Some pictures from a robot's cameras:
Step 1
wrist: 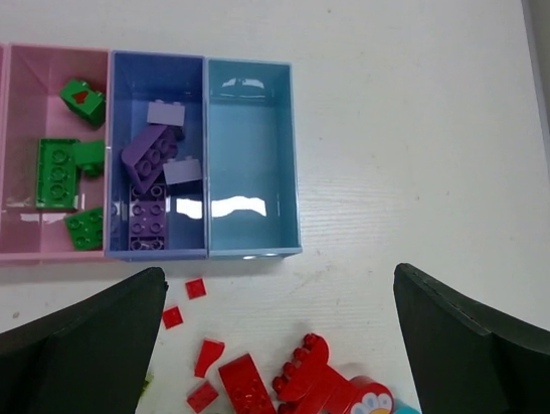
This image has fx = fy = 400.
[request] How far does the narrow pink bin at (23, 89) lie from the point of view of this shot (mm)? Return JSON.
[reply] {"answer_mm": 333}
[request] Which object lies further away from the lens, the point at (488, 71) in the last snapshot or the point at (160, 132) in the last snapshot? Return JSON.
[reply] {"answer": "point at (488, 71) in the last snapshot"}
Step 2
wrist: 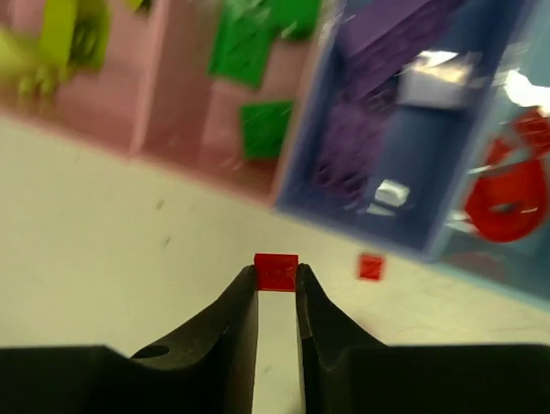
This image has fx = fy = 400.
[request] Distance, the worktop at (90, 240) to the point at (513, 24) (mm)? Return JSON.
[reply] {"answer_mm": 295}
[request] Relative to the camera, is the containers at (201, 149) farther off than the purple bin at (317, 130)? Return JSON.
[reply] {"answer": true}
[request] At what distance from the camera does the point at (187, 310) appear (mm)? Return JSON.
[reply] {"answer_mm": 298}
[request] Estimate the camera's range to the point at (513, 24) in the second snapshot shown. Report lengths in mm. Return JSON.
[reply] {"answer_mm": 152}
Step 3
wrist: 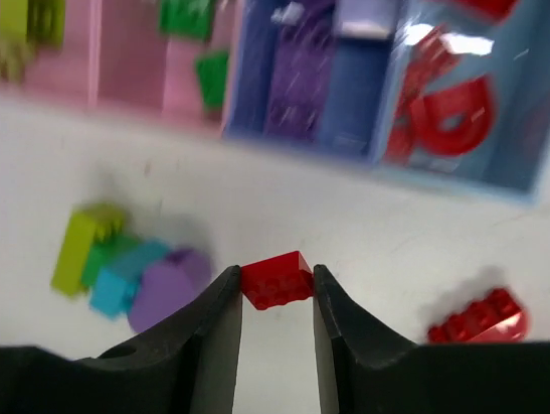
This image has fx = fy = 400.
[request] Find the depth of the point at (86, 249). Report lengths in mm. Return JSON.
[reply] {"answer_mm": 263}
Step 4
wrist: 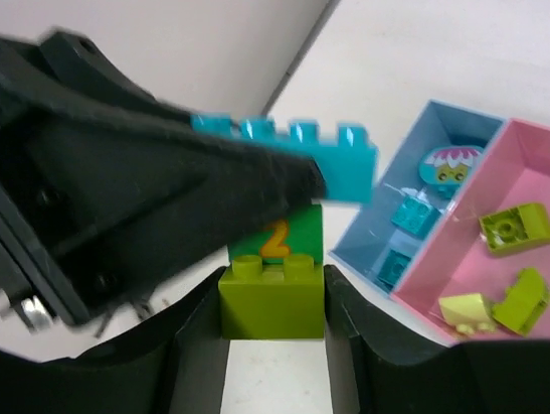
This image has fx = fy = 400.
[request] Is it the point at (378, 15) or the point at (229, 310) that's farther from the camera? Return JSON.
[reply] {"answer": "point at (378, 15)"}
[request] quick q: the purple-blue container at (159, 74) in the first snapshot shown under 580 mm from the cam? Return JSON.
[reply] {"answer": true}
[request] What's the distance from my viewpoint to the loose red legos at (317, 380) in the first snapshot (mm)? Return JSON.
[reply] {"answer_mm": 341}
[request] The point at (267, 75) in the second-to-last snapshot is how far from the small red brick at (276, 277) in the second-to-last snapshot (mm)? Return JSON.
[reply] {"answer_mm": 135}
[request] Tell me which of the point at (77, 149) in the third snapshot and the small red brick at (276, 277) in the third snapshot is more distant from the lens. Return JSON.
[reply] {"answer": "point at (77, 149) in the third snapshot"}
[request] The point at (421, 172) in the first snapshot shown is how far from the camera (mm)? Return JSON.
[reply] {"answer_mm": 431}
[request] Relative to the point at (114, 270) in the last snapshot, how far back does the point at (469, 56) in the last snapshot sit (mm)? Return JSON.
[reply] {"answer_mm": 296}
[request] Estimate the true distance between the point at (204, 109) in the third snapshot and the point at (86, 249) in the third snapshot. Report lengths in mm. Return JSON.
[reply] {"answer_mm": 120}
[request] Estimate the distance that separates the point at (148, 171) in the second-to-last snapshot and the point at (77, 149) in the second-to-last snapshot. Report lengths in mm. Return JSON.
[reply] {"answer_mm": 58}
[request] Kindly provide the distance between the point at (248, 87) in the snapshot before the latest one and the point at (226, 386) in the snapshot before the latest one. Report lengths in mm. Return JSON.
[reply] {"answer_mm": 153}
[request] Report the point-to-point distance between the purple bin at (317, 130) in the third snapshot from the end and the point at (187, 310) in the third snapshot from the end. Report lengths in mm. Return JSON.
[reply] {"answer_mm": 173}
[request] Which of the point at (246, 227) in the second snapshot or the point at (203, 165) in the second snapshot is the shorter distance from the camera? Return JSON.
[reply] {"answer": "point at (203, 165) in the second snapshot"}
